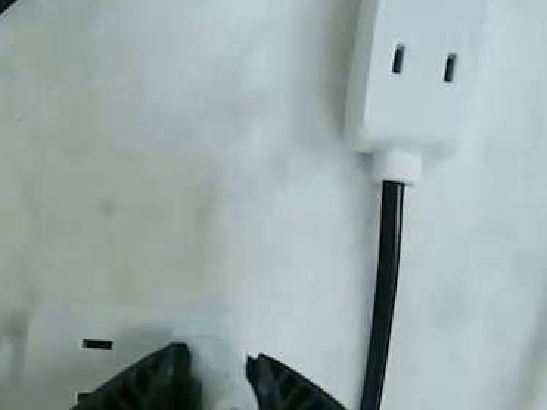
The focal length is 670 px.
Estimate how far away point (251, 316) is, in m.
0.17
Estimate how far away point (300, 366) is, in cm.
16.6
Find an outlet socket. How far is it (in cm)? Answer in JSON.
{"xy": [422, 49], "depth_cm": 15.0}
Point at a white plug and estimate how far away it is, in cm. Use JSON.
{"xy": [58, 351], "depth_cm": 15.2}
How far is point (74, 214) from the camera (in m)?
0.17
